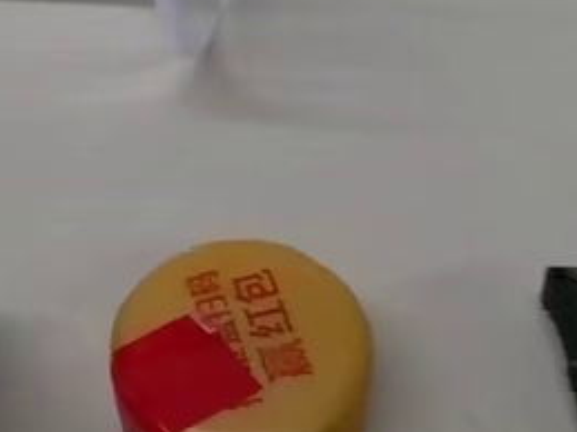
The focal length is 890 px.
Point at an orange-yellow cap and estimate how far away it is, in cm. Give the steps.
Position in the image: (243, 346)
Edge pixels: (114, 380), (368, 380)
Apparent size = 368 - 114 = 254 px
Physical size: about 2.6 cm
Depth = focal length * physical size / apparent size = 890 * 2.6 / 254 = 9.1 cm
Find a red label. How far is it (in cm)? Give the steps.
Position in the image: (179, 375)
Edge pixels: (122, 418), (229, 345)
Apparent size = sqrt((229 - 122)^2 + (418 - 345)^2) = 130 px
Physical size: about 1.3 cm
Depth = focal length * physical size / apparent size = 890 * 1.3 / 130 = 8.9 cm
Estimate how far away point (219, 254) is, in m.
0.097
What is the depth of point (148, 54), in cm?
14.6
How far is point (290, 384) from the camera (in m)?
0.089
